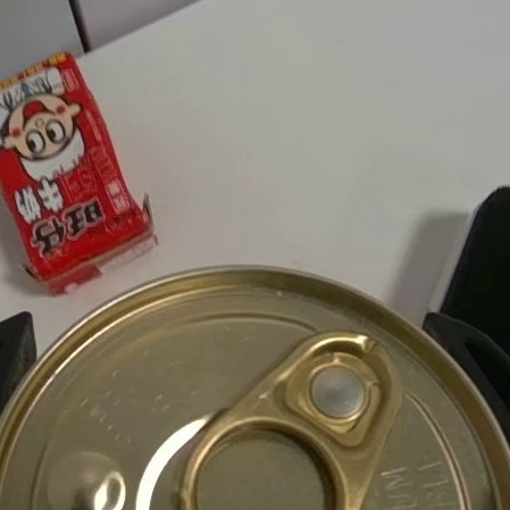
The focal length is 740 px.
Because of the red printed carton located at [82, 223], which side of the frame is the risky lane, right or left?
Left.
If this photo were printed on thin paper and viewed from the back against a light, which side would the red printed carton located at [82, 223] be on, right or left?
Right.
